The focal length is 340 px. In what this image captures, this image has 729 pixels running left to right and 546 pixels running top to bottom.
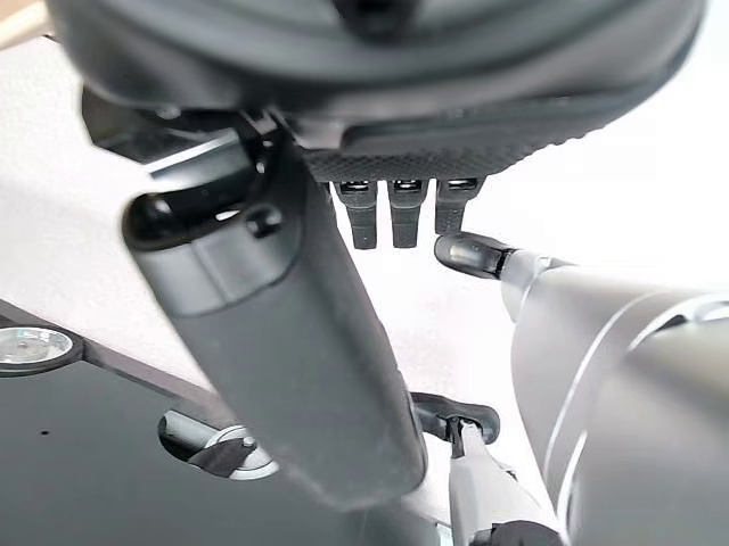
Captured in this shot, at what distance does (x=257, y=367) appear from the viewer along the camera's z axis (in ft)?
0.227

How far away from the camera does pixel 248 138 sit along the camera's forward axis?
0.064 m

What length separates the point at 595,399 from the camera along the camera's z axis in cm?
15.3

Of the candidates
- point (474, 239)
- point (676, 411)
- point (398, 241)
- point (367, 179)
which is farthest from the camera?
point (474, 239)

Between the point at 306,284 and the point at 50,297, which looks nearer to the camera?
the point at 306,284

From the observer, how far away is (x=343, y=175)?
0.291ft

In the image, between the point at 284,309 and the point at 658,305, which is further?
the point at 658,305

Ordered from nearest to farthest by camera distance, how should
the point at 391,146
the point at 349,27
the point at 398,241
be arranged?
the point at 349,27, the point at 391,146, the point at 398,241

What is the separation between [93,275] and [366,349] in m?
0.768

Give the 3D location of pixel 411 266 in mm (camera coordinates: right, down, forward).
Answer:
(80, -23, 570)

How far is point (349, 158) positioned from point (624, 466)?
153 mm

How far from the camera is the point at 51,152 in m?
0.639

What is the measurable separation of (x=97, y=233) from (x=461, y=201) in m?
0.738

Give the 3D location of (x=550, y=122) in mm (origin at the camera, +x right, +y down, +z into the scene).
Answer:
(33, -28, 62)

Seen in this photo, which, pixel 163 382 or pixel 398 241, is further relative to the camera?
pixel 163 382

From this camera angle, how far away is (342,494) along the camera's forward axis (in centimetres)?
9.3

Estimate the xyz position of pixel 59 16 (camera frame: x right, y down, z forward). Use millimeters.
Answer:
(-38, -33, 42)

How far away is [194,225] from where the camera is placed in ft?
0.202

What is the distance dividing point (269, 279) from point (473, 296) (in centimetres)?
53.3

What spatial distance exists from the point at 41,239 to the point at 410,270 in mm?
712

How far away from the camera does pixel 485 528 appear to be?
346 millimetres

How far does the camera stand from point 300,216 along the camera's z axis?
0.210 feet
